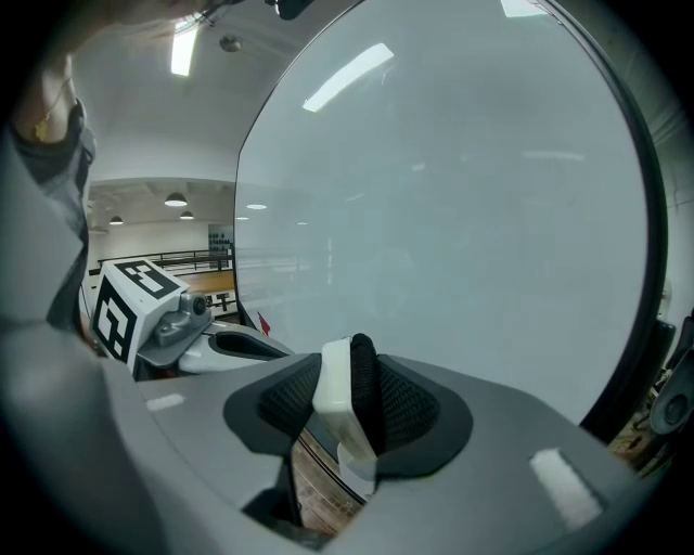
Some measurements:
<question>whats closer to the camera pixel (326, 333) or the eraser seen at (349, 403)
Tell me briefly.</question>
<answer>The eraser seen at (349, 403) sits closer.</answer>
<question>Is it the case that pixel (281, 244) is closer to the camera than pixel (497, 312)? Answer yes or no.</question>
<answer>no</answer>
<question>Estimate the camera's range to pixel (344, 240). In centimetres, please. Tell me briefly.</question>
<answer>I'd say 16.9 cm.</answer>
